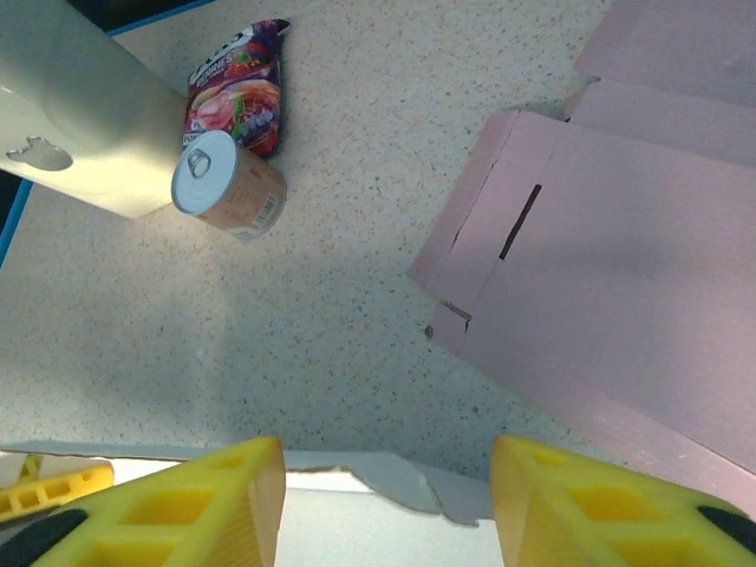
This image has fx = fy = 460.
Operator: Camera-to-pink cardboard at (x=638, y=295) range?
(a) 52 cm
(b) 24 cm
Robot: (b)
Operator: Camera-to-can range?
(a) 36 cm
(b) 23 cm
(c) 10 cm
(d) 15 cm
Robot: (a)
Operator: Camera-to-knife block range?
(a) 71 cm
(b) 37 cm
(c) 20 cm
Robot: (b)
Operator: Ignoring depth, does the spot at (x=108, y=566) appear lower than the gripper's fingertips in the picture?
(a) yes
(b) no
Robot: (a)
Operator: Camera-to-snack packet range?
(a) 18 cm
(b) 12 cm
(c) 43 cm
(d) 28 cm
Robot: (c)
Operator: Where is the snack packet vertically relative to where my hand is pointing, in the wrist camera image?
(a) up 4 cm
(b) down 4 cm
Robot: (a)
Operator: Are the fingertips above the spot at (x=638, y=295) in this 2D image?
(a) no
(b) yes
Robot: (a)
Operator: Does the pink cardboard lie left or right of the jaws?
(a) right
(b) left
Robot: (a)
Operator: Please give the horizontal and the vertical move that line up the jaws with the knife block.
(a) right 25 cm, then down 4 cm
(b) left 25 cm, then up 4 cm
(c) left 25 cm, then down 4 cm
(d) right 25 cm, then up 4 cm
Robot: (b)
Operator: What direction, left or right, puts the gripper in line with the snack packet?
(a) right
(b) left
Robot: (b)
